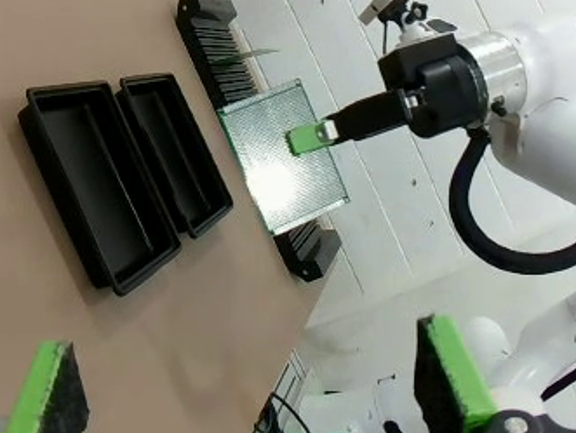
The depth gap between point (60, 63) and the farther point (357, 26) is 4.7 feet.
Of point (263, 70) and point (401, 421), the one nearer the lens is point (401, 421).
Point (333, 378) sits 7.5 feet from the camera.
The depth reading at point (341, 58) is 6.8 feet.
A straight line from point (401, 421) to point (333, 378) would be 4.1 feet long.
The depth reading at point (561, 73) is 1.9 feet.
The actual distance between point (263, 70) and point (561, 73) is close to 5.4 feet.
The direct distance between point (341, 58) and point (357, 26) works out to 0.4 feet.
